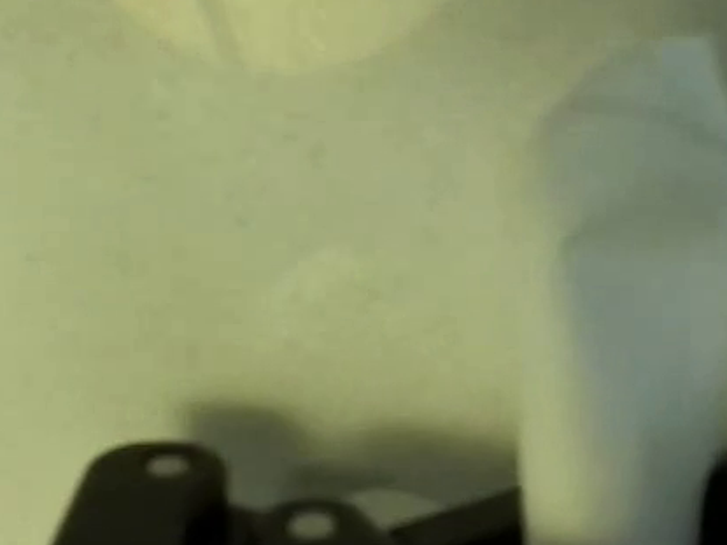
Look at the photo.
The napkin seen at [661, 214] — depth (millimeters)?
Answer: Seen from the camera, the napkin seen at [661, 214] lies at a depth of 128 mm.
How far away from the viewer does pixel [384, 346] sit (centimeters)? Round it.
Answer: In camera coordinates, pixel [384, 346] has a depth of 14 cm.
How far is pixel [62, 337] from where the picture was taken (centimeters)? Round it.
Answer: Seen from the camera, pixel [62, 337] lies at a depth of 15 cm.
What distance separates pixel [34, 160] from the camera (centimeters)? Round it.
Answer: Along the camera's viewing axis, pixel [34, 160] is 14 cm out.
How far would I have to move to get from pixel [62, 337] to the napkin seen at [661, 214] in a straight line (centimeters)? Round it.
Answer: The distance of pixel [62, 337] from the napkin seen at [661, 214] is about 7 cm.
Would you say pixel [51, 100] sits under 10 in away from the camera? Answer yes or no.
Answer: Yes.
